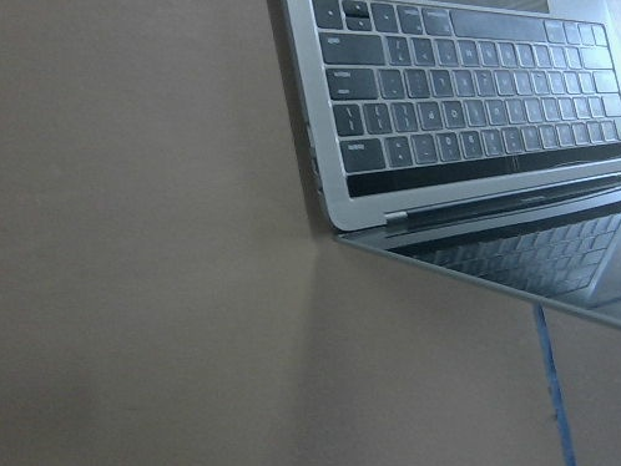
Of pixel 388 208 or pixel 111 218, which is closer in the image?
pixel 111 218

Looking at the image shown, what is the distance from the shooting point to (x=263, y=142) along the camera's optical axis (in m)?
0.265

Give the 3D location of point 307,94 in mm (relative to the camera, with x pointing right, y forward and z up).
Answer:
(-1, 275, 66)

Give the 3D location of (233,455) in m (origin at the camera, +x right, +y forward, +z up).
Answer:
(-0.031, 0.238, -0.089)

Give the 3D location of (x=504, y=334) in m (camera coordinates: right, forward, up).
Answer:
(0.113, 0.334, -0.059)

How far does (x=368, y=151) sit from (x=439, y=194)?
5.1cm

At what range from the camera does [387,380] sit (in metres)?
0.284

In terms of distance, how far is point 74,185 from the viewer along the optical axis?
22.0cm

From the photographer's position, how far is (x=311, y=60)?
0.278 m

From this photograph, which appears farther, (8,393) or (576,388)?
(576,388)

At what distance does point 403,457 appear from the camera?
0.283m

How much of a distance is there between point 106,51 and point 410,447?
22.7cm

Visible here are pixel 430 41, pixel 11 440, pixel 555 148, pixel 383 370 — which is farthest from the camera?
pixel 555 148

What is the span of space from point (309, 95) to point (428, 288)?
0.390 ft

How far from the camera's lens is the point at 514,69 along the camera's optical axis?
0.364 m

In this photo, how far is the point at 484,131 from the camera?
1.109ft

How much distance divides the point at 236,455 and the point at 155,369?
49mm

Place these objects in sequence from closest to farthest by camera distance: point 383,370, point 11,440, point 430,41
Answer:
point 11,440
point 383,370
point 430,41

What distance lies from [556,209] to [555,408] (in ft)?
0.407

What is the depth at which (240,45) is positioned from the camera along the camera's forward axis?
26.6 centimetres

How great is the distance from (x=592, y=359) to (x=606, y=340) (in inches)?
0.87

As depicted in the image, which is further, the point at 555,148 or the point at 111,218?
the point at 555,148

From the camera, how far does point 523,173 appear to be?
0.352m
